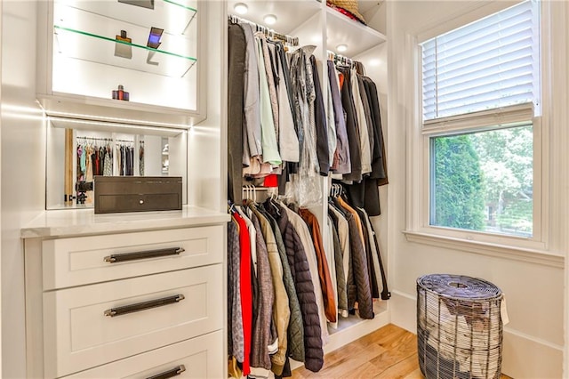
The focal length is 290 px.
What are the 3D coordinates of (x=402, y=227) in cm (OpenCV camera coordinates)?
(83, 27, 202)

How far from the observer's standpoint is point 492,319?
4.28ft

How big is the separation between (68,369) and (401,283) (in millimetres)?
1879

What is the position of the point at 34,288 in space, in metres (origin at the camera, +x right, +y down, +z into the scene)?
(-0.74, 0.29, 0.84)

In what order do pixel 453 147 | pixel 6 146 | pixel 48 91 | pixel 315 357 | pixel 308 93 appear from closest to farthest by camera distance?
1. pixel 6 146
2. pixel 48 91
3. pixel 315 357
4. pixel 308 93
5. pixel 453 147

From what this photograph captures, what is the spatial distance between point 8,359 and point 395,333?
1950mm

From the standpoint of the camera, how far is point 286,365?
4.20ft

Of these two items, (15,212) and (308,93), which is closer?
(15,212)

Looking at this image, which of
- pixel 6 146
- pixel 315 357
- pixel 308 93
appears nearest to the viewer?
pixel 6 146

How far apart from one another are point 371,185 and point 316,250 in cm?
73

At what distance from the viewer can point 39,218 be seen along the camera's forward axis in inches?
40.8

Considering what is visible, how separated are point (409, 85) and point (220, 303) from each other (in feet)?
5.97

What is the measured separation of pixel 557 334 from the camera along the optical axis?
1334 millimetres

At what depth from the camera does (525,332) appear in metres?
1.44

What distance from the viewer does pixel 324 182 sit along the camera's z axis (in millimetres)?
1650

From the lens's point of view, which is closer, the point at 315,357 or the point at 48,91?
the point at 48,91

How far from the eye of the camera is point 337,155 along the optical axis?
167 centimetres

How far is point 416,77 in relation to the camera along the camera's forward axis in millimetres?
1947

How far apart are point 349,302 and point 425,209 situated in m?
0.81

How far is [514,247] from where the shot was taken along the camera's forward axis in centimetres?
147

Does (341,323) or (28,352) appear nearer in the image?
(28,352)

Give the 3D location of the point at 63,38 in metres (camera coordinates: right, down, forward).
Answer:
(-0.90, -0.62, 1.17)

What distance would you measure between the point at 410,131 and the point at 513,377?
1.49m
